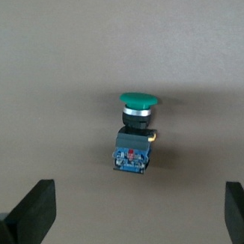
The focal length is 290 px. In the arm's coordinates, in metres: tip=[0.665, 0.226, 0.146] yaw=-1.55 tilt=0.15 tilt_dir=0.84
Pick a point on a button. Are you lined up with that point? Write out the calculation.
Button: pixel (137, 130)
Going straight down, the gripper lands at: (166, 135)
Offset right in the picture ≈ -0.028 m
Offset up in the picture ≈ 0.009 m
Picture right, in the arm's axes = (cos(yaw), sin(yaw)) = (cos(-1.55), sin(-1.55)) = (0.021, -1.000)
Picture up, in the arm's axes = (-sin(yaw), cos(yaw)) = (1.000, 0.021)
Move = offset right × picture right + offset up × picture up = -0.028 × (0.021, -1.000) + 0.009 × (1.000, 0.021) = (0.008, 0.028) m
Goal = tip + move = (0.665, 0.226) + (0.008, 0.028) = (0.673, 0.254) m
Distance to move = √(0.008² + 0.028²) = 0.029 m
Lined up (within 0.02 m)? 0.029 ≥ 0.02, so no
